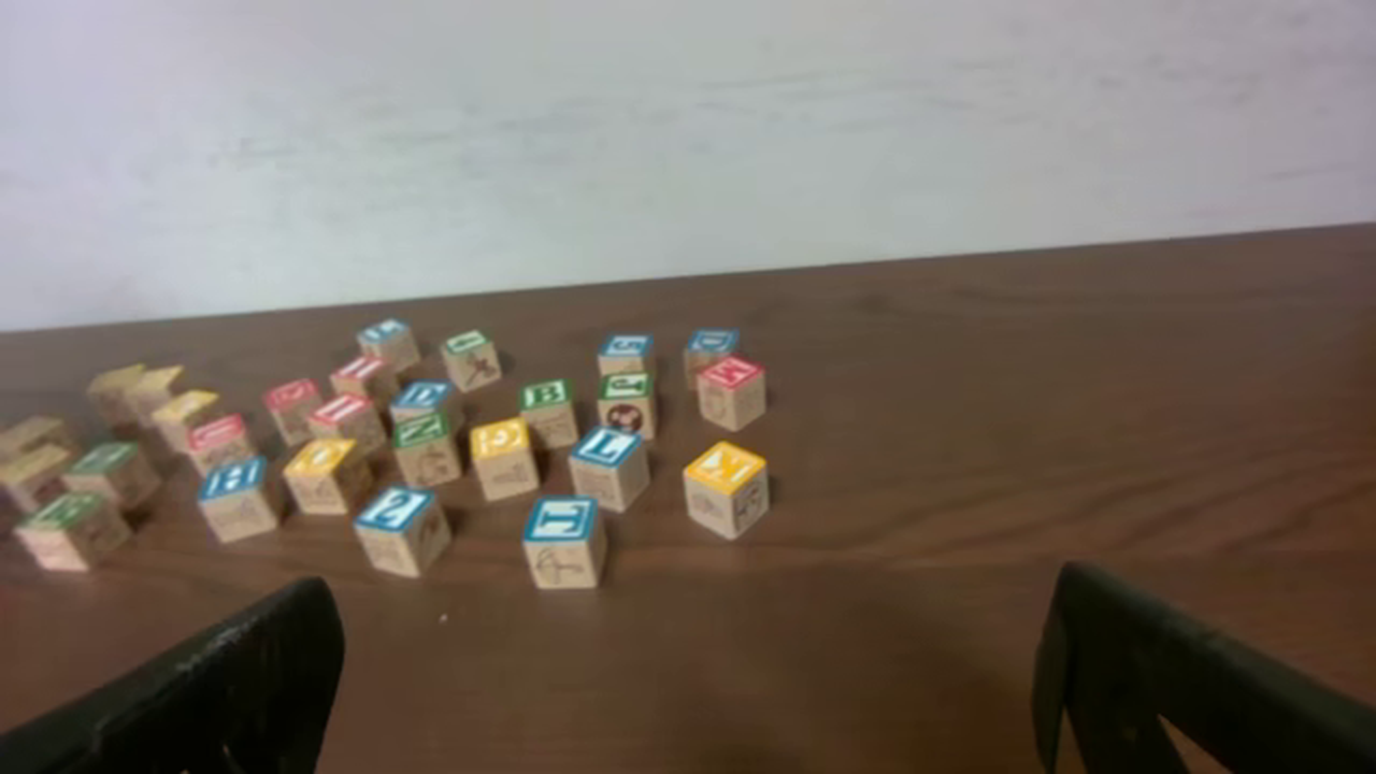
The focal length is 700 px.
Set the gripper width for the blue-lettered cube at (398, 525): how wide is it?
Roughly 45 millimetres.
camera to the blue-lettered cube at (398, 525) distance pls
Roughly 326 millimetres.
